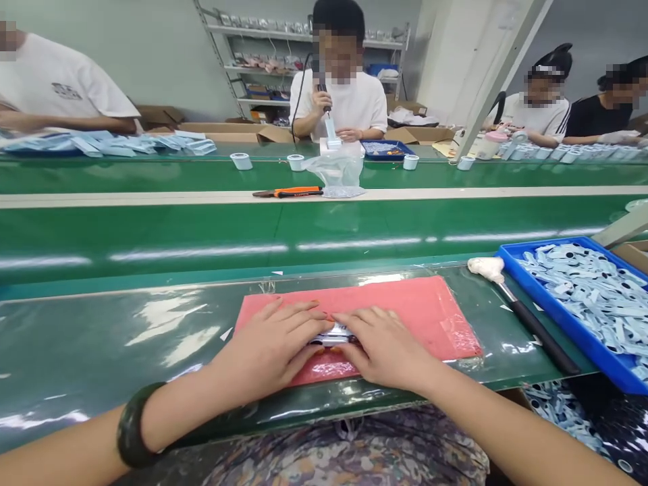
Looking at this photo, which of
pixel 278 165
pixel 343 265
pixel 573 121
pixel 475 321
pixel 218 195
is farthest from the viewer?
pixel 573 121

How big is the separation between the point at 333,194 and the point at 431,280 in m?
0.442

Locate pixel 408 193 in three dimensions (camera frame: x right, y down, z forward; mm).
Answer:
(277, -215, 656)

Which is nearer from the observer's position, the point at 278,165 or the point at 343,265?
the point at 343,265

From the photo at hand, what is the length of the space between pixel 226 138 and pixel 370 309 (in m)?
1.364

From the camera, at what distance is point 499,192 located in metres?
0.602

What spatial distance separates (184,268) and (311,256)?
24.2cm

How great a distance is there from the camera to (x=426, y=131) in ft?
4.775

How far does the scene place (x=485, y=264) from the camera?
0.357 meters

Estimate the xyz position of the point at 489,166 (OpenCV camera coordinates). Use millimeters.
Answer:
(829, -517, 915)

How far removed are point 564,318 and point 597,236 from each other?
12.25 inches

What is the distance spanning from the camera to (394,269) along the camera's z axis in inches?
16.45

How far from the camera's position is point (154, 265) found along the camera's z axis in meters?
0.515

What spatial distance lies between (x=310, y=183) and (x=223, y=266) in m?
0.585

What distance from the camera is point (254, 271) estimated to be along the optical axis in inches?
18.21

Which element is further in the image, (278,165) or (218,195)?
(278,165)

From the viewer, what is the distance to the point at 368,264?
0.442m

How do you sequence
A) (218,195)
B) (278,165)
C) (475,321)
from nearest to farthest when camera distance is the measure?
(475,321) → (218,195) → (278,165)

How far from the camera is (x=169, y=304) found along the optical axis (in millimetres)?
426

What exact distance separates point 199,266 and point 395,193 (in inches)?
22.76

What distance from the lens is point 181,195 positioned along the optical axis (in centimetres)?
73.2

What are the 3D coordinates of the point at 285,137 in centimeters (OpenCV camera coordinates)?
(-18.7, -74.0, 120.9)
